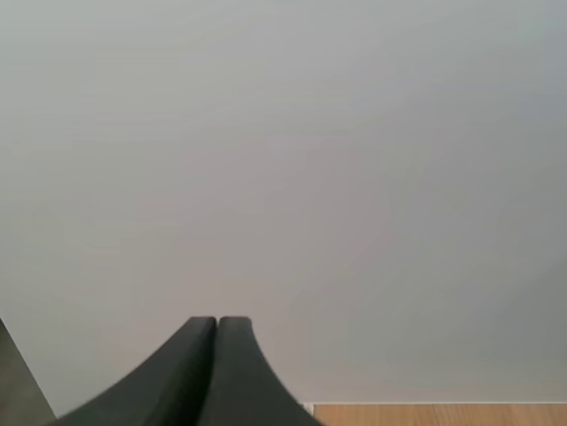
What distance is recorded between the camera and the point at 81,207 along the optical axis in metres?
0.481

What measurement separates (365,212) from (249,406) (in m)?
0.366

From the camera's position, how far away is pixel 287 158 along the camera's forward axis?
421mm

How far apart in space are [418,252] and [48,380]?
1.538 feet

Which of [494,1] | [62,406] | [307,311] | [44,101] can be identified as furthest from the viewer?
[62,406]

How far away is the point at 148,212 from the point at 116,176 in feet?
0.141

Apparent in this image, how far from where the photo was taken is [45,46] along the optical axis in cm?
40.9

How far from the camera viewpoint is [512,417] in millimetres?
488

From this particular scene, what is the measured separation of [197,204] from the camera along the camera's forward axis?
45.8cm

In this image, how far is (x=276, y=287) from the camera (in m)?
0.487

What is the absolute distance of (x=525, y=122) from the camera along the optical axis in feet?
1.234

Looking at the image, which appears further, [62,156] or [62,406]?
[62,406]

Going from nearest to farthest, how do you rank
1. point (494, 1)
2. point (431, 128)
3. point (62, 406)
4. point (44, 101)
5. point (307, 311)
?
point (494, 1), point (431, 128), point (44, 101), point (307, 311), point (62, 406)

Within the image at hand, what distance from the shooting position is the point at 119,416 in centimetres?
7.1

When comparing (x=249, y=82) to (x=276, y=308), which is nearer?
(x=249, y=82)

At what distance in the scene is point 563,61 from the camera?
352mm

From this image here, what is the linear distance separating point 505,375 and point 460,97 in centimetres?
27.6

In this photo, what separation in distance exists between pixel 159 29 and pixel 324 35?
0.411 feet

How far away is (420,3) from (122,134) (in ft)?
0.848

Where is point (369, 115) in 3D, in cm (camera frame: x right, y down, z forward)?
(6.5, -7.4, 39.3)

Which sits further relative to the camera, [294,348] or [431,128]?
[294,348]

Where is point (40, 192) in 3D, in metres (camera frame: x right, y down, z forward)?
(-0.232, -0.019, 0.482)

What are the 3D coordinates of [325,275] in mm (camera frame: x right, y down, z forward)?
(38, 57, 471)
